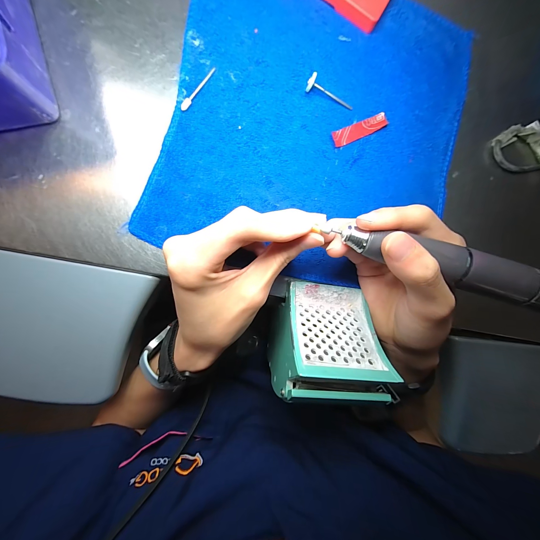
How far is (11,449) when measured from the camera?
22.5 centimetres

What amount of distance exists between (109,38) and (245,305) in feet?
0.822

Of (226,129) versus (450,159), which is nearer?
(226,129)

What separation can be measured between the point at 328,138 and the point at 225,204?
11.4 centimetres

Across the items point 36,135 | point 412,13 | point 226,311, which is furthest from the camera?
point 412,13

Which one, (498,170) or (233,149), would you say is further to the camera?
(498,170)

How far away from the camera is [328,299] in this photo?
0.724 ft

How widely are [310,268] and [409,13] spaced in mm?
260

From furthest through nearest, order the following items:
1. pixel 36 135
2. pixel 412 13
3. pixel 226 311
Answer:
1. pixel 412 13
2. pixel 36 135
3. pixel 226 311

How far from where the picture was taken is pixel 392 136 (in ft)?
0.747

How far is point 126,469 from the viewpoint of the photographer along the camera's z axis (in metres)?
0.228

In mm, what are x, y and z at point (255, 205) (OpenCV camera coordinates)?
(-13, -59, 216)

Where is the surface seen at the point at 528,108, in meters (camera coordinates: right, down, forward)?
(0.271, -0.169, 0.248)

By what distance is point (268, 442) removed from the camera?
228 millimetres

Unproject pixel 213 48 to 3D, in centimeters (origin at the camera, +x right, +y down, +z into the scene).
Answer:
(-5.0, -19.4, 20.7)

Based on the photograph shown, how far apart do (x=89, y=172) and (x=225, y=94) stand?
13.5cm

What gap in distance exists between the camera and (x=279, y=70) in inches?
8.42

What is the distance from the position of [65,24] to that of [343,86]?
0.788 ft

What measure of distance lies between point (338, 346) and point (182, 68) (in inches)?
10.57

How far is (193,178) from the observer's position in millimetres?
210

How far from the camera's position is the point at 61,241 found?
20.3 cm

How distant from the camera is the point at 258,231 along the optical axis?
5.24 inches
